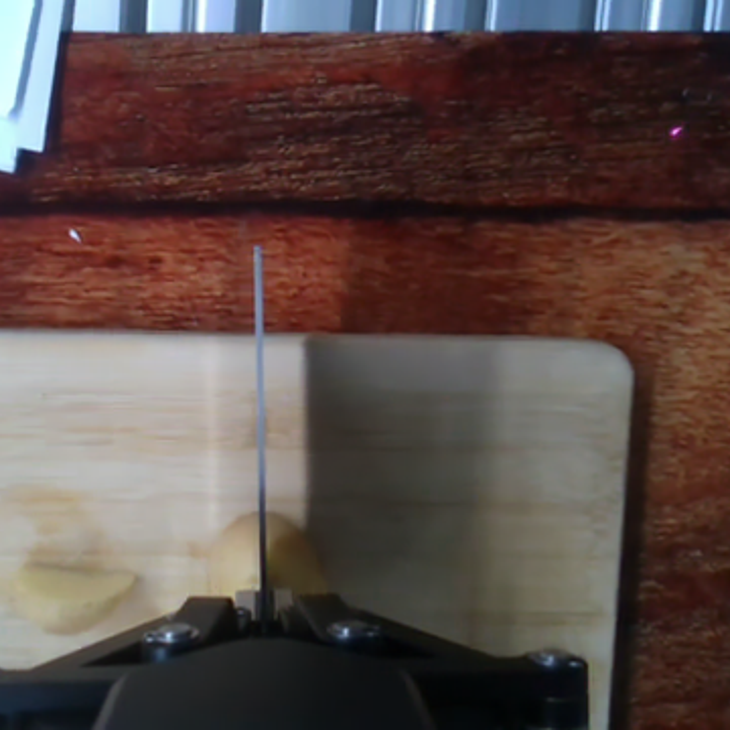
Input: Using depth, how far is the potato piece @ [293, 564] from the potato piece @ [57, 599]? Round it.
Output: 0.08 m
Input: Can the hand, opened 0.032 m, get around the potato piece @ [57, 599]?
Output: yes
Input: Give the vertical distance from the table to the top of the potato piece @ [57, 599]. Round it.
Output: 0.04 m
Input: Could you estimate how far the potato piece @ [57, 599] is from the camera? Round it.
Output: 0.31 m
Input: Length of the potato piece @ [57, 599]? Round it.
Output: 0.03 m
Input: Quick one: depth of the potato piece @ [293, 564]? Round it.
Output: 0.31 m
